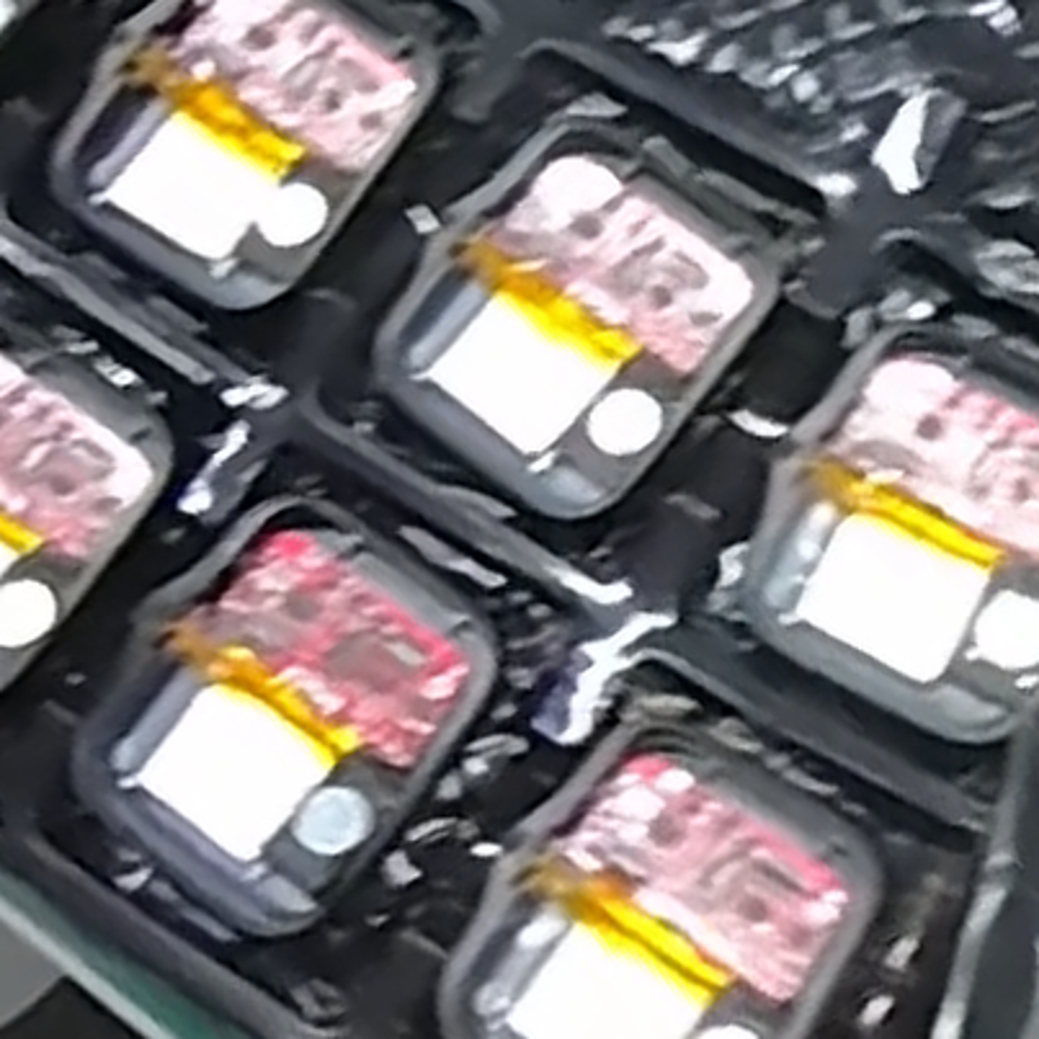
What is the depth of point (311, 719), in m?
0.21
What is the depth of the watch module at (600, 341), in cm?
22.3
